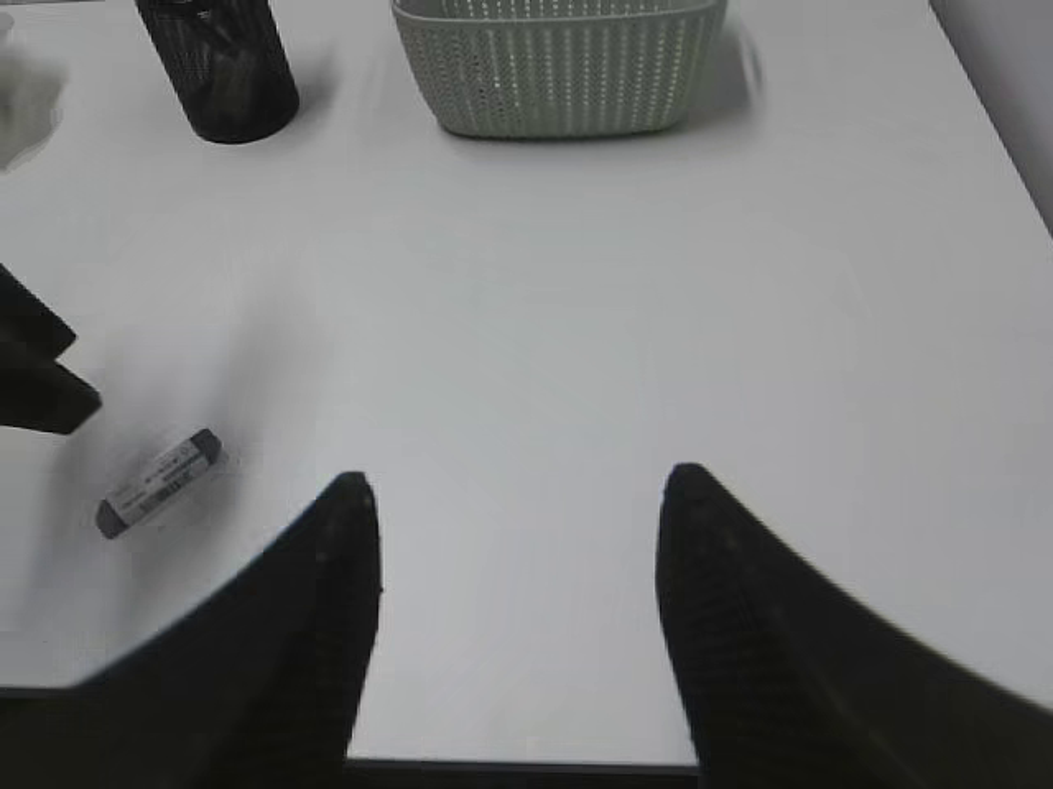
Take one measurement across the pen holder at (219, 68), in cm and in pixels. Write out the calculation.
Actual span ~ 7.3 cm
Edge pixels: (170, 79), (280, 42)
Span in pixels = sqrt((280 - 170)**2 + (79 - 42)**2) = 116 px
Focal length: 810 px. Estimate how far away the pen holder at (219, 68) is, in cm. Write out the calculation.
Depth = focal length * actual span / span in pixels = 810 * 7.3 / 116 = 51.0 cm
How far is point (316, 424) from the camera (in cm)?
39.9
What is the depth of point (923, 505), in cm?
35.3
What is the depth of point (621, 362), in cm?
41.0
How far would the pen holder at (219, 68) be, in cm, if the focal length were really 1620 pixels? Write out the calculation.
Depth = focal length * actual span / span in pixels = 1620 * 7.3 / 116 = 101.9 cm
